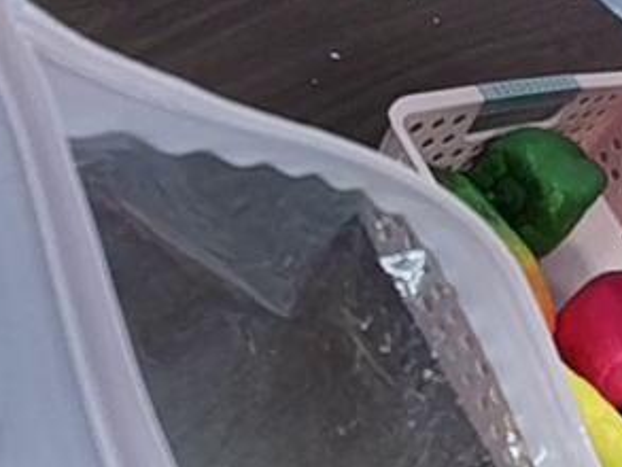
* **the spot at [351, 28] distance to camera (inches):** 19.8
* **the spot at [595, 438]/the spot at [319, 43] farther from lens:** spot at [319, 43]
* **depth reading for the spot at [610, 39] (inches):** 23.9
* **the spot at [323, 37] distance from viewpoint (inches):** 19.3
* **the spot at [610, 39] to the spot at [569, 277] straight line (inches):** 11.7
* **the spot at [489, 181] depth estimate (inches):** 16.0
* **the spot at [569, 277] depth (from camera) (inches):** 16.8
